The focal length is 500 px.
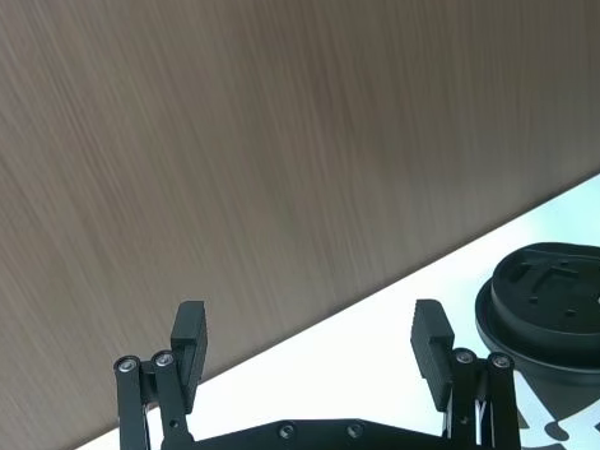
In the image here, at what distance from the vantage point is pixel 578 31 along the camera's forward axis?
474 mm

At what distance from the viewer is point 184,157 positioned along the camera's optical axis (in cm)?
34.9

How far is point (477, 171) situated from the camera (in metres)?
0.473

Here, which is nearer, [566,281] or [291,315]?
[566,281]

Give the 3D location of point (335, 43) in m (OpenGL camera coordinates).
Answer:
(0.027, 0.135, -0.372)

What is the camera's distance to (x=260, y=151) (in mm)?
373

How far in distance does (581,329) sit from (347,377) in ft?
0.669

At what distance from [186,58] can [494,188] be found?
320 millimetres

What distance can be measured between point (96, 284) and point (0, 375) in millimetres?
88

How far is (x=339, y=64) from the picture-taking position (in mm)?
378

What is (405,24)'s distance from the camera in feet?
1.286

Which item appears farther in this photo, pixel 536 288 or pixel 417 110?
pixel 417 110

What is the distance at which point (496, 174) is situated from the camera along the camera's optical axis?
0.486 meters

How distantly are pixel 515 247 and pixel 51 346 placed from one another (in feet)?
1.317

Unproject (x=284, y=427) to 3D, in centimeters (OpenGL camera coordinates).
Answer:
(-0.4, -5.1, -12.7)

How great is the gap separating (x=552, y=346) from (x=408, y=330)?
199 millimetres

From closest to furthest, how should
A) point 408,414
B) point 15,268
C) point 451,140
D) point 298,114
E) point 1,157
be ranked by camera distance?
point 1,157
point 15,268
point 408,414
point 298,114
point 451,140

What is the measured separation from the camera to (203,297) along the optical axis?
0.389 meters

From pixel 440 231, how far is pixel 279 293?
168 millimetres

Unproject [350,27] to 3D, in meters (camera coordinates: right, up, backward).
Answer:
(0.038, 0.148, -0.373)

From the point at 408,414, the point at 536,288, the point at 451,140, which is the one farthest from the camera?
the point at 451,140

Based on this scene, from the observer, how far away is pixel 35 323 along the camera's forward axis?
340 millimetres

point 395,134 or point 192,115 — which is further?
point 395,134
